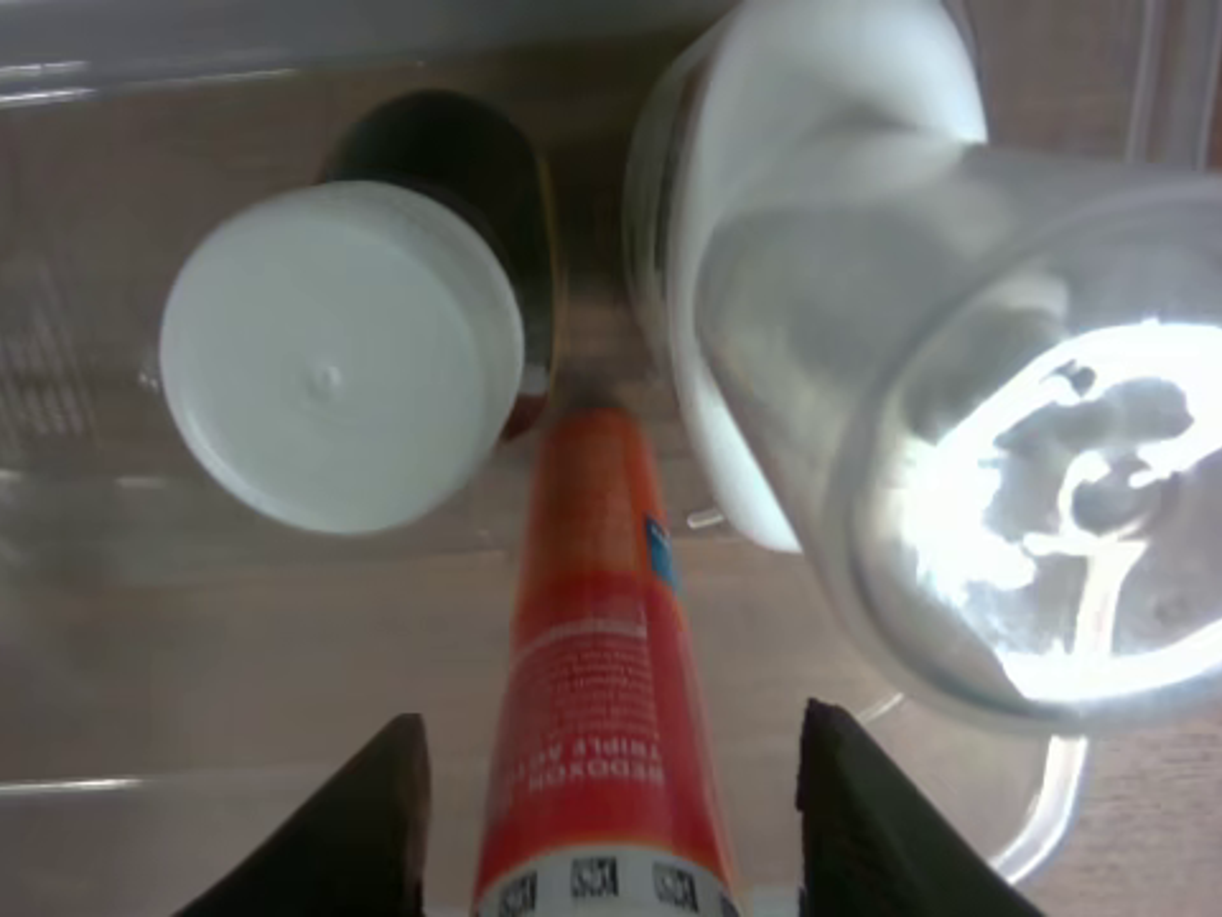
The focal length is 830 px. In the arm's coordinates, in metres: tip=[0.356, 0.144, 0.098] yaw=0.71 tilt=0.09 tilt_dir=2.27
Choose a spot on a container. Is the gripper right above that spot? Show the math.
Container: at (90, 663)
Where the gripper would land: (585, 453)
Gap right in the image: about -0.131 m
Gap up in the image: about -0.062 m
Image right, in the arm's axes = (cos(yaw), sin(yaw)) = (cos(0.71), sin(0.71)) = (0.758, 0.652)
Image up, in the arm's axes = (-sin(yaw), cos(yaw)) = (-0.652, 0.758)
Move = gap right * image right + gap up * image up = -0.131 * (0.758, 0.652) + (-0.062) * (-0.652, 0.758) = (-0.059, -0.132) m
Goal = tip + move = (0.356, 0.144) + (-0.059, -0.132) = (0.297, 0.012) m
Length of the move = sqrt((-0.059)^2 + (-0.132)^2) = 0.145 m
Lined up (within 0.02 m)? 0.145 >= 0.02, so no
